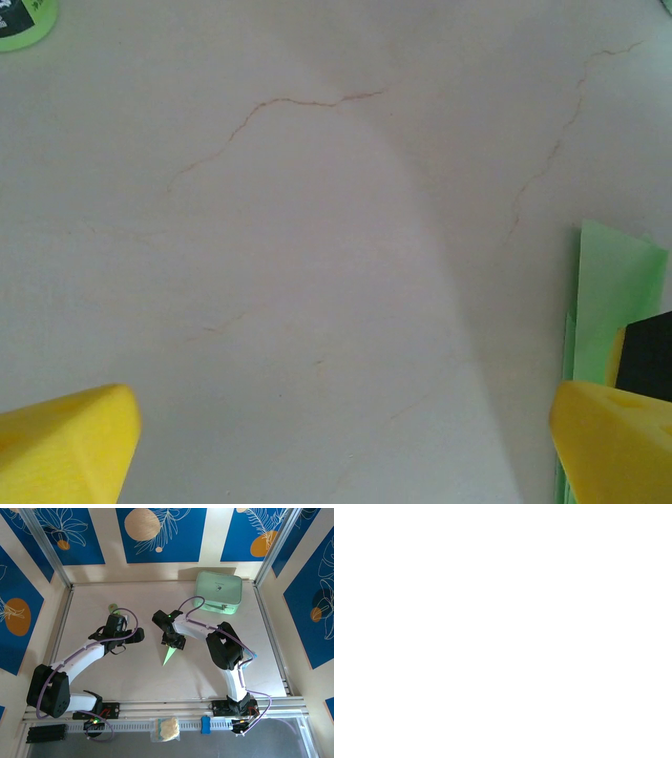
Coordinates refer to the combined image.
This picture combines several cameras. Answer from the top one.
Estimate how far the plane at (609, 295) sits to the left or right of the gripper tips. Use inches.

Roughly 6.6 inches to the right for the plane at (609, 295).

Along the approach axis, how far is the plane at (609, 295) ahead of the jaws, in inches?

5.9 inches forward.

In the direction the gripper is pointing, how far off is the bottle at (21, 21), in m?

That'd be 0.116 meters.

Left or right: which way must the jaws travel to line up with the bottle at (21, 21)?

The bottle at (21, 21)? left.

